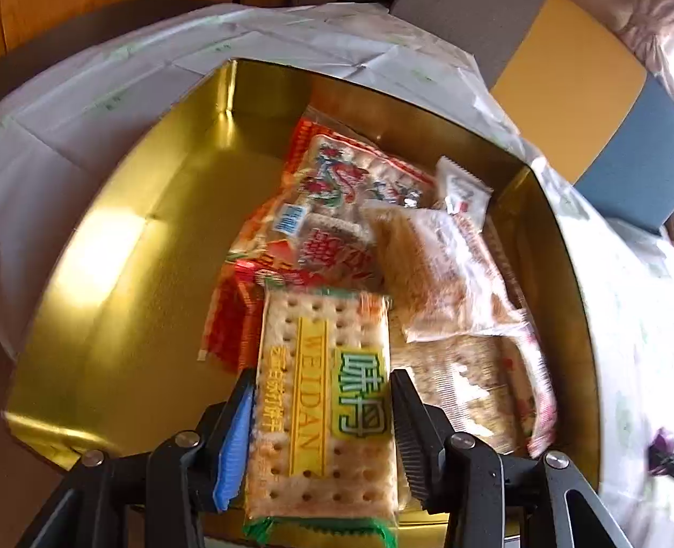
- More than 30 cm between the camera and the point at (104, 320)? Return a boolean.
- false
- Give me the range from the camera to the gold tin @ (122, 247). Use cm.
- about 15.0 cm
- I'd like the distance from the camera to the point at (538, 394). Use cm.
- about 14.2 cm
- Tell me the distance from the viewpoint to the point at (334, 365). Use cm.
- about 11.0 cm
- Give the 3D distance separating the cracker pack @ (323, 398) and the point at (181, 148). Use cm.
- about 18.3 cm
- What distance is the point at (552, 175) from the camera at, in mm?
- about 374 mm
